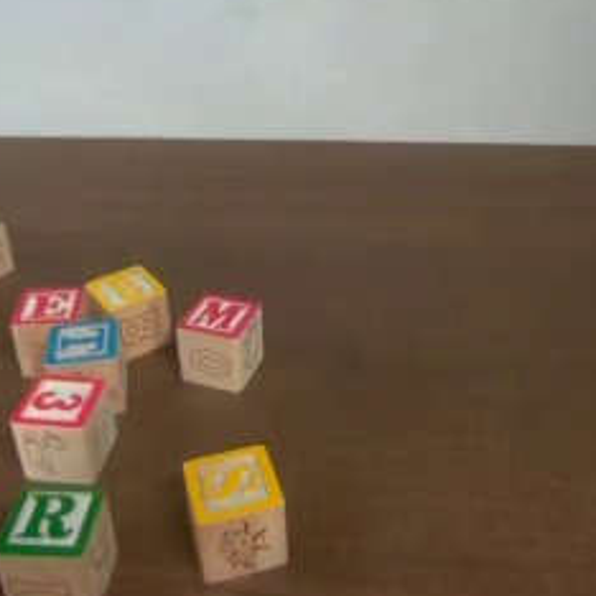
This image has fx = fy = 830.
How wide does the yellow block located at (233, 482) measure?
roughly 3.0 centimetres
